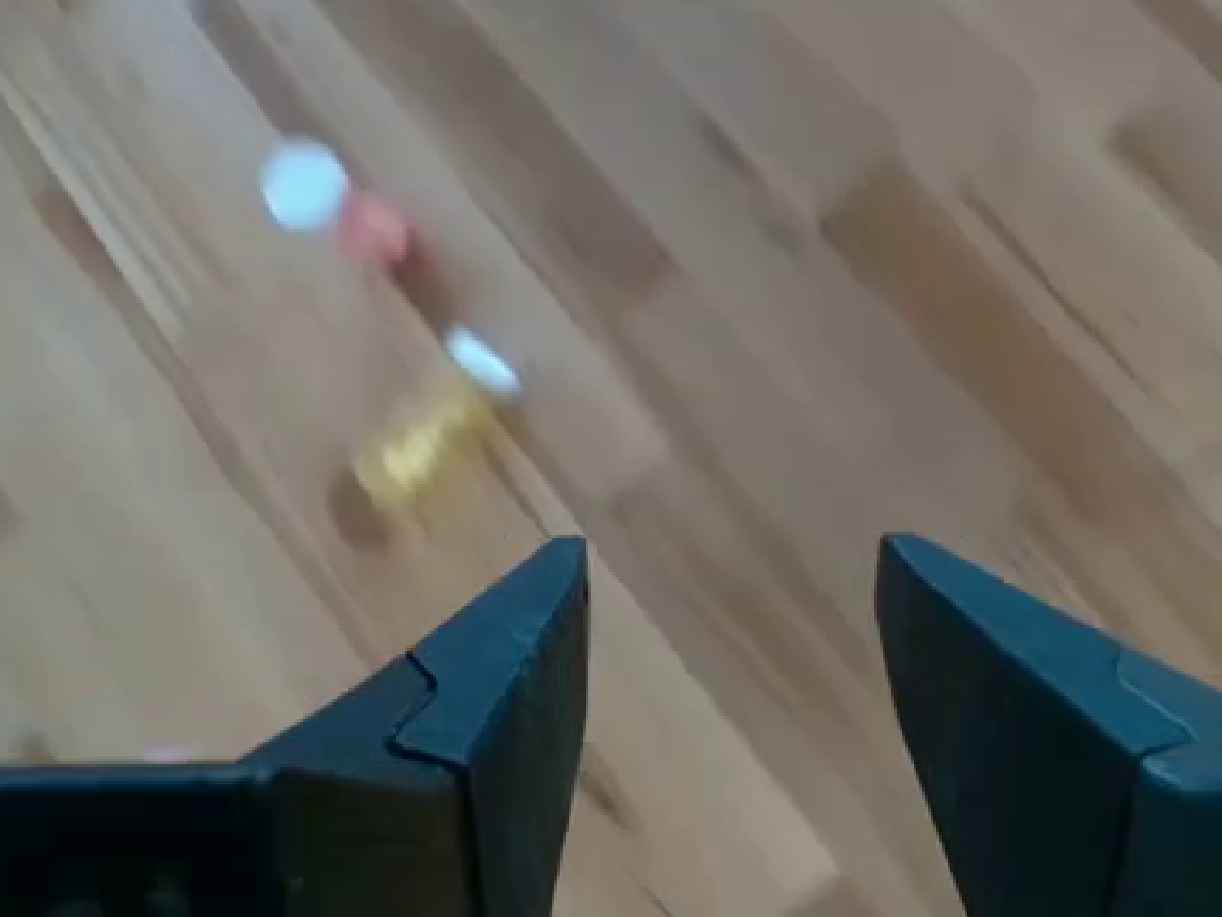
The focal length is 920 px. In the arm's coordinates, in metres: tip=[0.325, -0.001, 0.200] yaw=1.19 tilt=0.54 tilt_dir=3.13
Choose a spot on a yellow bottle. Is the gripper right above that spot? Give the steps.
Yellow bottle: pixel (431, 440)
Where the gripper would land: (822, 554)
Error right in the image ≈ -0.139 m
Error up in the image ≈ 0.040 m
Image right, in the arm's axes = (cos(yaw), sin(yaw)) = (cos(1.19), sin(1.19)) = (0.372, 0.928)
Image up, in the arm's axes = (-sin(yaw), cos(yaw)) = (-0.928, 0.372)
Move = error right · image right + error up · image up = -0.139 · (0.372, 0.928) + 0.040 · (-0.928, 0.372) = (-0.089, -0.114) m
Target = tip + move = (0.325, -0.001) + (-0.089, -0.114) = (0.236, -0.115) m
Distance to move = √((-0.089)² + (-0.114)²) = 0.145 m
Lined up (within 0.02 m)? 0.145 ≥ 0.02, so no
